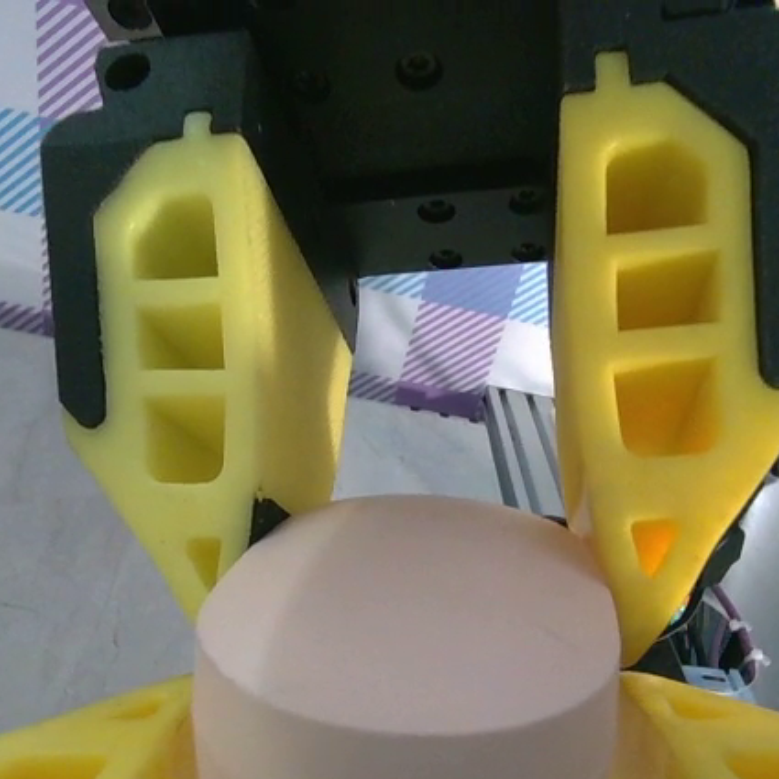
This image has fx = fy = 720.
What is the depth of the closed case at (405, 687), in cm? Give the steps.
Actual span ≈ 3.9 cm
Opposite edges: (193, 687), (616, 687)
Span in pixels = 616 − 193 = 423 px
Distance from the camera = focal length × actual span / span in pixels = 720 × 3.9 / 423 = 6.6 cm
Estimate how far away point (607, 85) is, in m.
0.077
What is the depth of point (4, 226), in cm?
64.1
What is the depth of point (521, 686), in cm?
6.3
